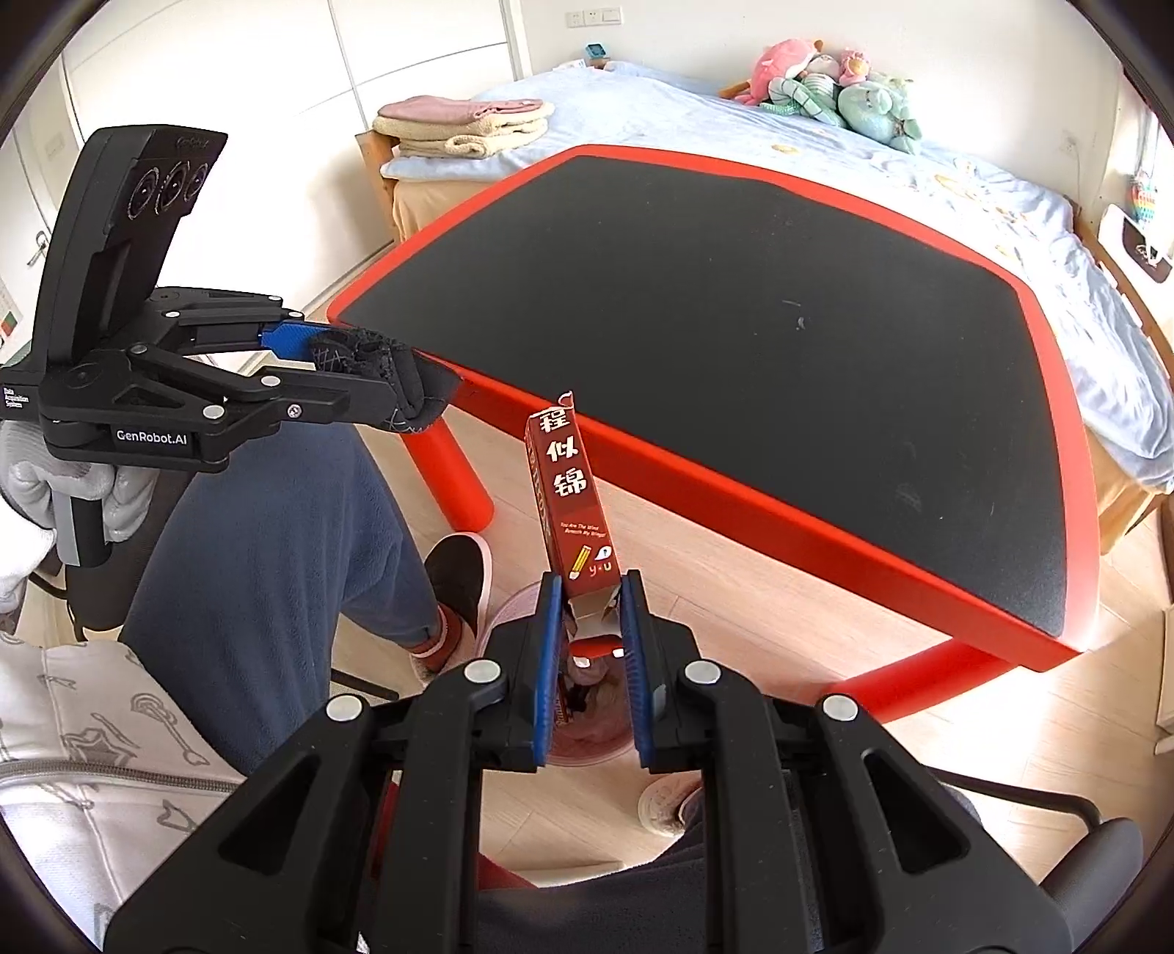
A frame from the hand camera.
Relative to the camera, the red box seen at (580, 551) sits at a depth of 13 centimetres.
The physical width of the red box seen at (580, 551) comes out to 2 centimetres.
